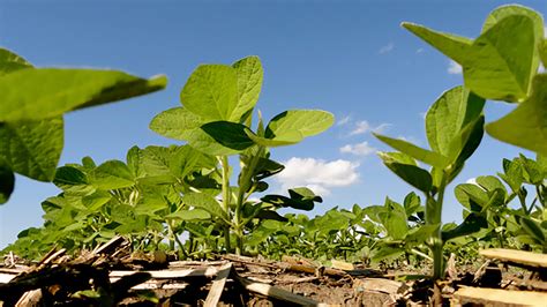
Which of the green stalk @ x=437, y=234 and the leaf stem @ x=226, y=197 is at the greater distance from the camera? the leaf stem
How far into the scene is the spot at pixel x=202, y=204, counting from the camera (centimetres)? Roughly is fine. approximately 66 cm
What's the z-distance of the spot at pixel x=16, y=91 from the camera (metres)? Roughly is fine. approximately 0.37 m
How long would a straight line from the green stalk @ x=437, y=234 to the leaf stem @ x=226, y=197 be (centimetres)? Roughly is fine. approximately 25 cm
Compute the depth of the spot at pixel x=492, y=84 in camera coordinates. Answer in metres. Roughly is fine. approximately 0.45 m
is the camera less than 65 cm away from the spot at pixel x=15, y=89 yep
